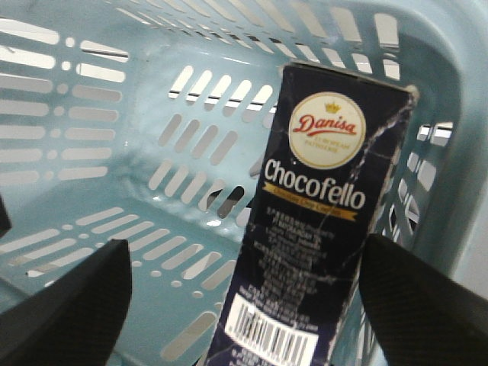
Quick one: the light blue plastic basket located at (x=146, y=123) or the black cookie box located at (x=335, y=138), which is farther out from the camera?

light blue plastic basket

